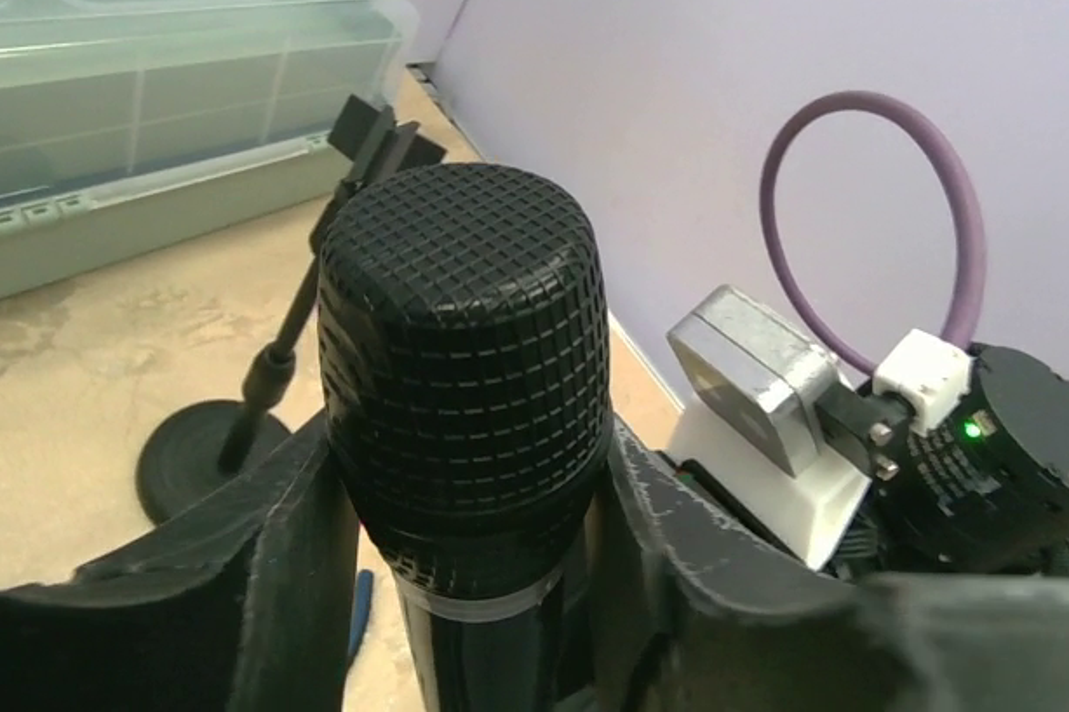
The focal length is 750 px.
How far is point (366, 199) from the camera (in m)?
0.11
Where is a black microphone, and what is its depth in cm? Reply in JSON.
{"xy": [463, 328], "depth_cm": 9.2}
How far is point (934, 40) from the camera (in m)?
0.62
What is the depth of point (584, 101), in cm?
87.0
